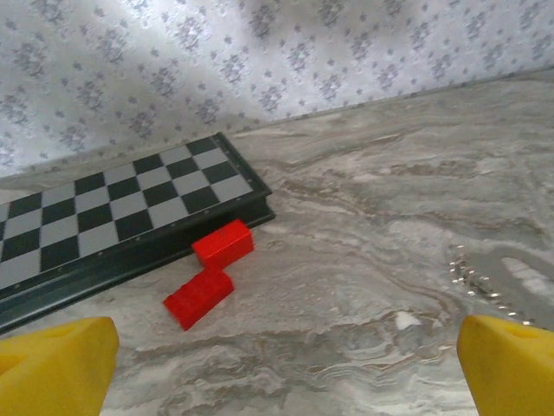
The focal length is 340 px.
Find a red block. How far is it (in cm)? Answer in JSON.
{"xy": [220, 249], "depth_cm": 35.7}
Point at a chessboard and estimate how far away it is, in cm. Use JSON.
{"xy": [80, 237], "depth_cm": 37.4}
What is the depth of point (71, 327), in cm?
8.4
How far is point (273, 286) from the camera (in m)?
0.353
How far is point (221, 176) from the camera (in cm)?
43.9
